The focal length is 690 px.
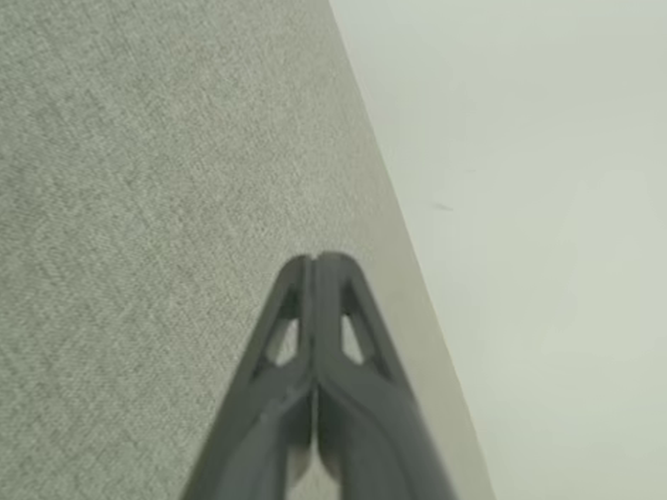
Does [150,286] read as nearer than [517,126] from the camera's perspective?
Yes

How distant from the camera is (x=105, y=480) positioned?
0.191 meters

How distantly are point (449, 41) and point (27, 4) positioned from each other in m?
0.447

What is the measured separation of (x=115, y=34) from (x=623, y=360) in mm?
620

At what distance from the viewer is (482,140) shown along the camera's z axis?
623mm

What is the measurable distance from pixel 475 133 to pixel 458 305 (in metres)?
0.177

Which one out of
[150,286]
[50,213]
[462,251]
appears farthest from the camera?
[462,251]

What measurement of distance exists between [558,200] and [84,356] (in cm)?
52.9

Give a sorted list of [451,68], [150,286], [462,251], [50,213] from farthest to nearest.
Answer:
1. [462,251]
2. [451,68]
3. [150,286]
4. [50,213]

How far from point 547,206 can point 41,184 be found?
53.0 centimetres

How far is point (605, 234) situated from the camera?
0.643 meters

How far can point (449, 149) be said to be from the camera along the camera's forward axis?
631mm

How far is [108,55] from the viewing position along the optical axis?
22.9cm

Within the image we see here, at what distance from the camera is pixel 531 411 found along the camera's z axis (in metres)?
0.740

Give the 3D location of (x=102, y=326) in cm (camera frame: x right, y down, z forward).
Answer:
(-6.9, 2.3, 20.2)

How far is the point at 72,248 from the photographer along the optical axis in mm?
197

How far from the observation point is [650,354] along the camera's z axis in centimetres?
69.0

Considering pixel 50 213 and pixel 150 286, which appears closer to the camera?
pixel 50 213

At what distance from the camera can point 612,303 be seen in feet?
2.205

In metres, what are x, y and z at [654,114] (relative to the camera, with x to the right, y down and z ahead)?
(0.271, -0.115, 0.588)

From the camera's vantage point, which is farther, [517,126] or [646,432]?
[646,432]

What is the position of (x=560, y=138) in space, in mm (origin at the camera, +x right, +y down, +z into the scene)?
(199, -98, 611)

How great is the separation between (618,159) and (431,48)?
0.191m
